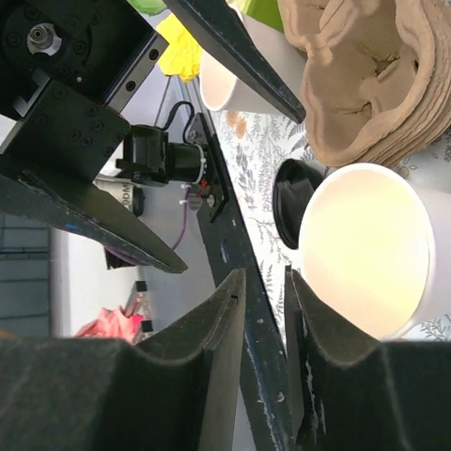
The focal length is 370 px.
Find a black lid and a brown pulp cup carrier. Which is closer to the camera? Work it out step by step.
Black lid: pixel (298, 180), depth ≈ 36.3 cm
Brown pulp cup carrier: pixel (390, 65), depth ≈ 25.7 cm
Depths: 25.7 < 36.3
Closer to the camera: brown pulp cup carrier
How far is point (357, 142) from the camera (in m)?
0.225
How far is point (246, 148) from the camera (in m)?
0.503
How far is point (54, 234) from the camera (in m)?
2.419
